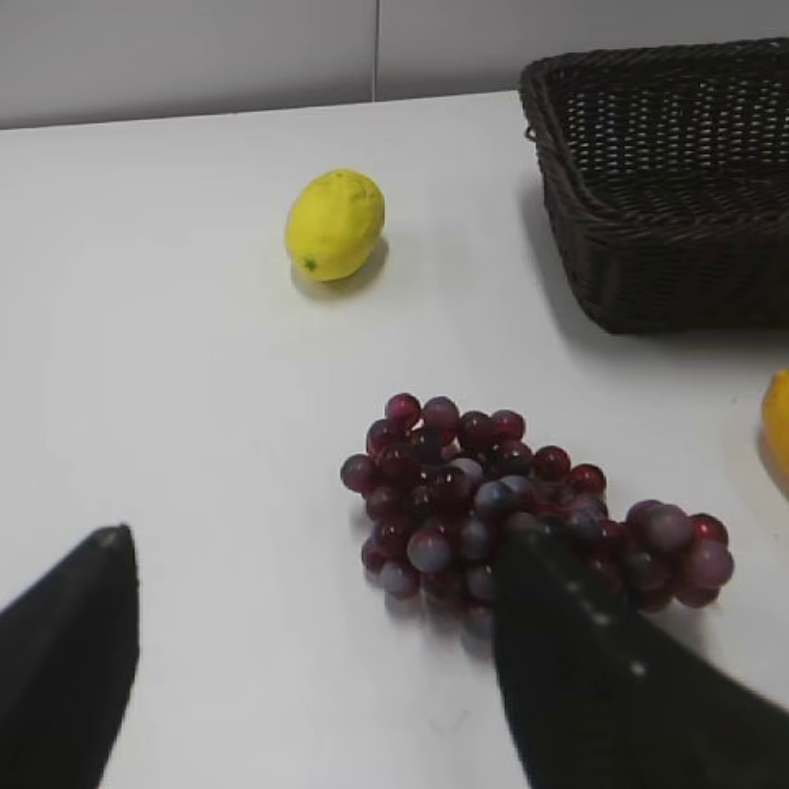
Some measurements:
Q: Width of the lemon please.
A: 2.2 inches.
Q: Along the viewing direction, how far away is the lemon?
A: 18.1 inches.
